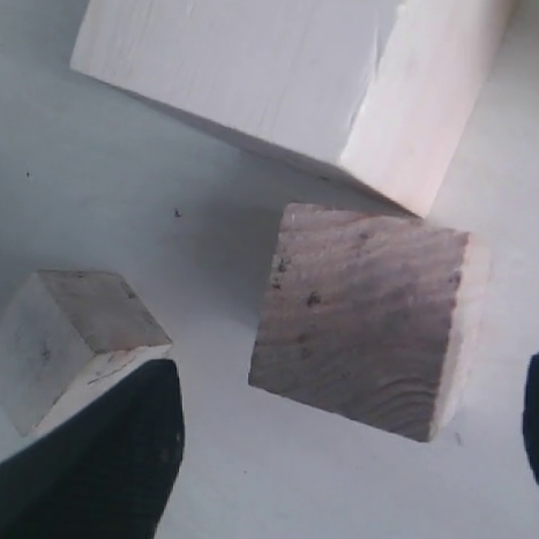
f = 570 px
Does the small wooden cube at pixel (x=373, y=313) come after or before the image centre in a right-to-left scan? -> before
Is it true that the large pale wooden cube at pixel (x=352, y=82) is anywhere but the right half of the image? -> no
